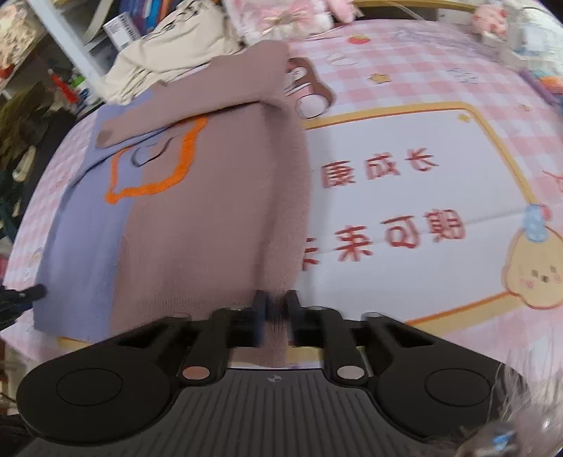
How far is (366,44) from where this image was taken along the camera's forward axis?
30.6 centimetres

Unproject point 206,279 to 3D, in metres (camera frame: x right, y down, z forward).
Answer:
(-0.047, 0.031, 0.179)

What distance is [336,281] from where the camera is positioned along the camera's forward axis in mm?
168

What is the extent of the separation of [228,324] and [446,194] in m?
0.184

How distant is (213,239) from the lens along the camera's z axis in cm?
20.1

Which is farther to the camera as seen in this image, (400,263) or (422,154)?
(422,154)

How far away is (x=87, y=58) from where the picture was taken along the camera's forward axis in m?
0.389

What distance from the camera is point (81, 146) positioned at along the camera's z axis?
0.434 m

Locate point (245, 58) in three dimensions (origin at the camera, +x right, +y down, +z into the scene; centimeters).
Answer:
(-4.1, -26.1, 32.4)

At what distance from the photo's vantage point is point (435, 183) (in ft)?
0.584

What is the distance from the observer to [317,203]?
7.84 inches

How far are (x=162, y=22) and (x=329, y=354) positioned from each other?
64.6cm

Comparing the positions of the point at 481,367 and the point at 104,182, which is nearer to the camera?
the point at 481,367

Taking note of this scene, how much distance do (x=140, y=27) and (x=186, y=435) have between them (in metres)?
0.715

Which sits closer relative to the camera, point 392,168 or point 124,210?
point 392,168

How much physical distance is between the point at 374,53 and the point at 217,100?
23.2 cm

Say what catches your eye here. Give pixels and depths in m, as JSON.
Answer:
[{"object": "white printed panel", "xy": [405, 211], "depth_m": 0.176}]

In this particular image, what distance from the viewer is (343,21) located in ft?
1.133
